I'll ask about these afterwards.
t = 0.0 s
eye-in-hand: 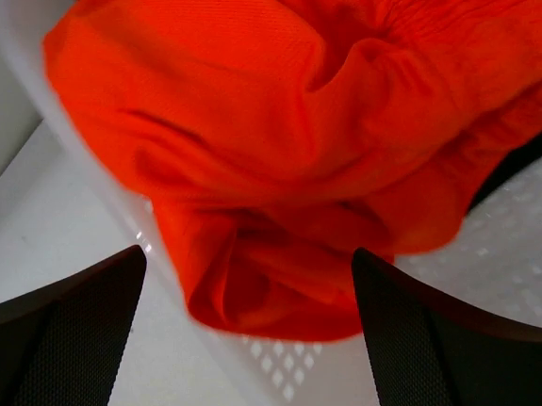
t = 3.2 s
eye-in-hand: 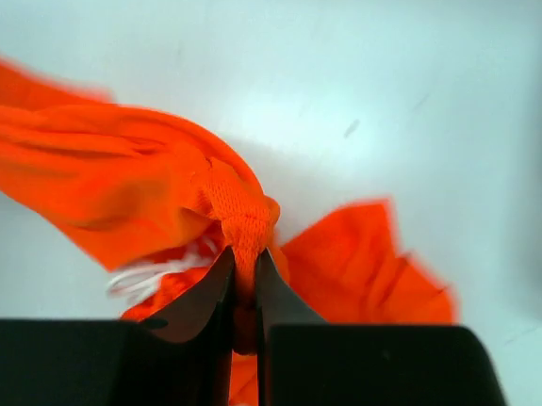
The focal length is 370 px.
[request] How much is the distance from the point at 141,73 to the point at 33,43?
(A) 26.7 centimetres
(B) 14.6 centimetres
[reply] B
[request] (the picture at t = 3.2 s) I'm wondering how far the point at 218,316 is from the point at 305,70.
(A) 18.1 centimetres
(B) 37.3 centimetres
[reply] B
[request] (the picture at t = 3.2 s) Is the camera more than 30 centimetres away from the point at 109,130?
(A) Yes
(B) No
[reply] A
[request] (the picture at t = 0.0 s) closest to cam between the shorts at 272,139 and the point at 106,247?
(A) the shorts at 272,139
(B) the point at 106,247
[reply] A
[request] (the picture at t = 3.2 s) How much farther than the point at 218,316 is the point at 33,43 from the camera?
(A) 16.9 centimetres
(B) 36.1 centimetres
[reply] B
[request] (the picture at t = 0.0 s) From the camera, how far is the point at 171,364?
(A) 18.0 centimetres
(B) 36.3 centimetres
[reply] B
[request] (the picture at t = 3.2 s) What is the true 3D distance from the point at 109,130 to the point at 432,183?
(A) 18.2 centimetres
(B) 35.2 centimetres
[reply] B
